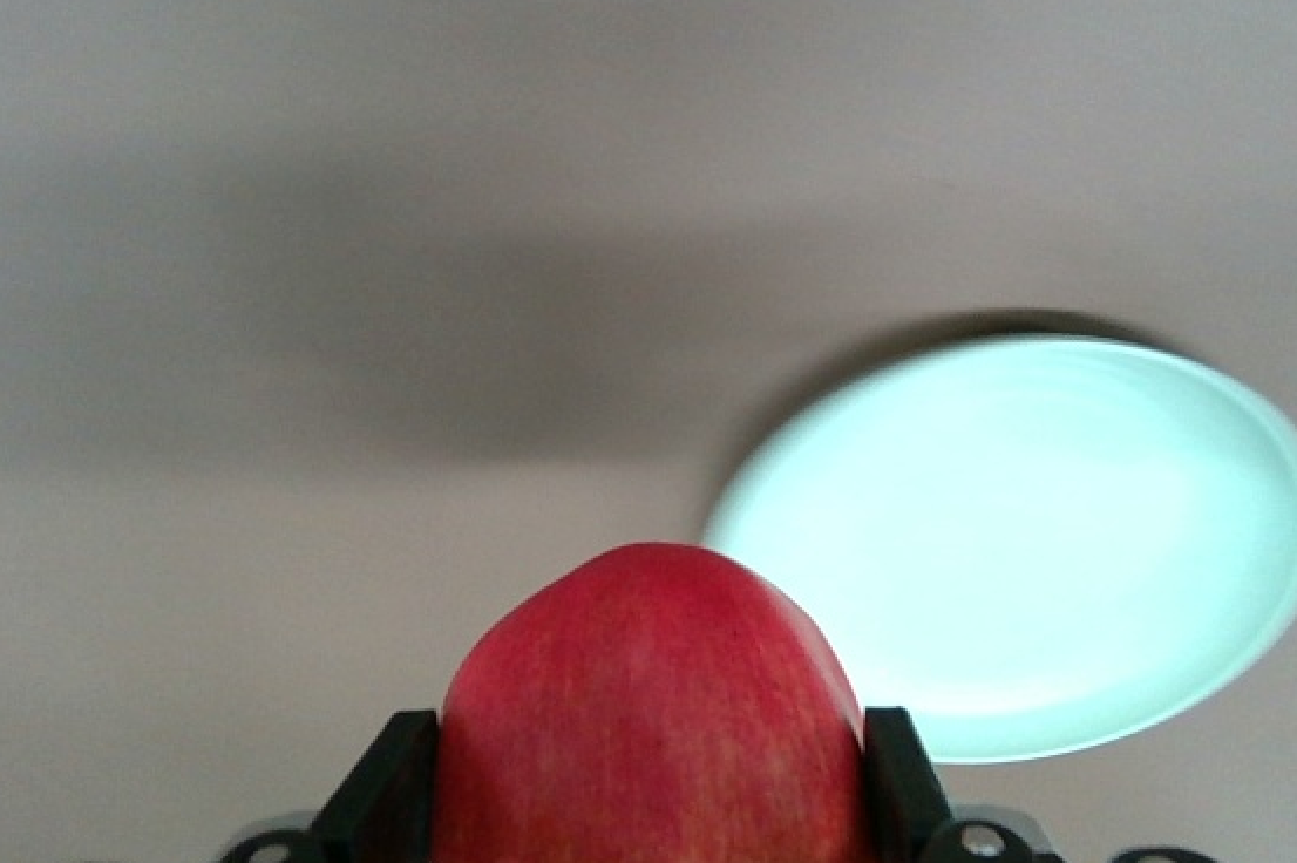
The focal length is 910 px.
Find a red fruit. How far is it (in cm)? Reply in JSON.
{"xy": [650, 805], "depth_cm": 12.6}
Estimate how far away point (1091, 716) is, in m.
0.40
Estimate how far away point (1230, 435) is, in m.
0.32
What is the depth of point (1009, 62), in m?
0.26
